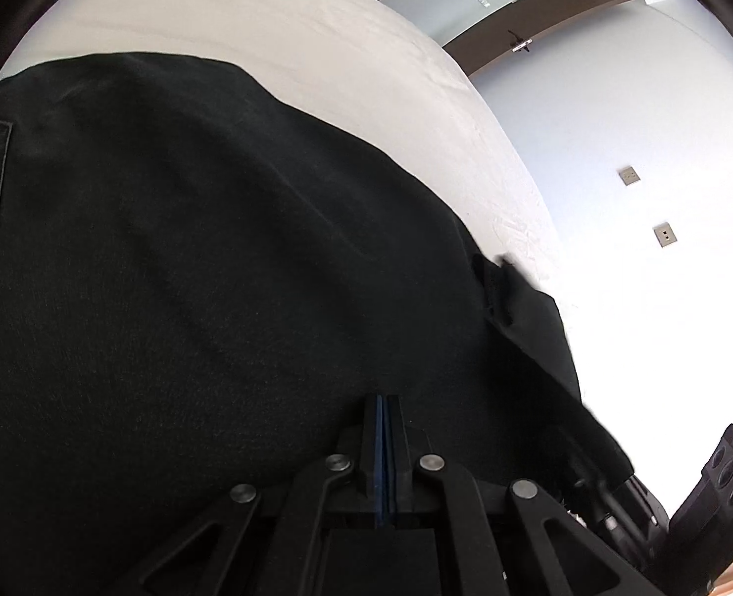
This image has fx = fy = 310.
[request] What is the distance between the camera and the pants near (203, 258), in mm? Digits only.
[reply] 91
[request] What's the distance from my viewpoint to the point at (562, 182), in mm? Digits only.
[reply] 1207
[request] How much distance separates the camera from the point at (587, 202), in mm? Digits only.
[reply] 1102
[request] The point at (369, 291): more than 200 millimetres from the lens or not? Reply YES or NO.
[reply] NO
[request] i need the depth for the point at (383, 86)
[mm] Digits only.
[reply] 275
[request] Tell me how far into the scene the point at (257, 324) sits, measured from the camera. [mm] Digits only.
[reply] 97
